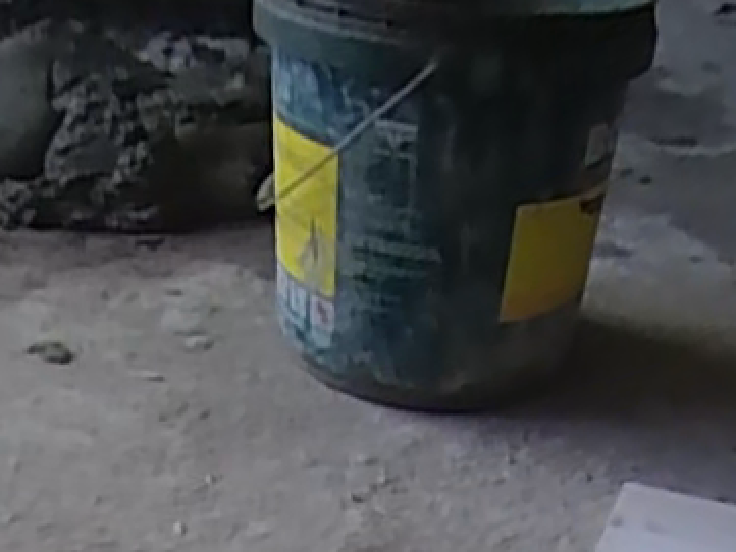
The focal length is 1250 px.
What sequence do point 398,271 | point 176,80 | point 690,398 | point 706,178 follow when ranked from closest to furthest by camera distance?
point 398,271 → point 690,398 → point 176,80 → point 706,178

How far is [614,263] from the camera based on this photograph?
48.65 inches

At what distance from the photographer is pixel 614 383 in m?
1.019

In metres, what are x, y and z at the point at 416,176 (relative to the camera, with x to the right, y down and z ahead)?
(0.035, -0.070, 0.887)

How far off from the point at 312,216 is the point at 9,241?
0.394 metres

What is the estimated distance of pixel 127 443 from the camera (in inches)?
35.55

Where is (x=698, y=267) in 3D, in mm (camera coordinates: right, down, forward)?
(340, -9, 1276)

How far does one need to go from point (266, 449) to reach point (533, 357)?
0.221 meters

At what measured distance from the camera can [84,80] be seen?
1322 millimetres

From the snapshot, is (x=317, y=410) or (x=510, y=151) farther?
(x=317, y=410)

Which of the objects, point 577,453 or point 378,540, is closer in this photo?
point 378,540

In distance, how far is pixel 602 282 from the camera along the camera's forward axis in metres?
1.197

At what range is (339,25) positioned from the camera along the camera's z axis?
0.842 m

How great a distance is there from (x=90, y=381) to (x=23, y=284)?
0.184 m

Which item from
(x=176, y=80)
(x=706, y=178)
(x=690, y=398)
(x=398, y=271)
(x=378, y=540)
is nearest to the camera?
(x=378, y=540)

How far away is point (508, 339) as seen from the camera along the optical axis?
3.130 ft

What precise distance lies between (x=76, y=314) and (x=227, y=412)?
19.3cm

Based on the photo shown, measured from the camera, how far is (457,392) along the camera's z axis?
0.956 metres

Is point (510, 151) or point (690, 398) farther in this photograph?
point (690, 398)

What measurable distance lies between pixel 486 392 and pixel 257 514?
0.218 meters

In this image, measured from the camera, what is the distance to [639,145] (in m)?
1.518

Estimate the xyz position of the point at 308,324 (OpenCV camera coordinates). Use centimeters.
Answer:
(-4.6, 3.8, 98.6)

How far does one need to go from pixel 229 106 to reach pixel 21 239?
0.263 m
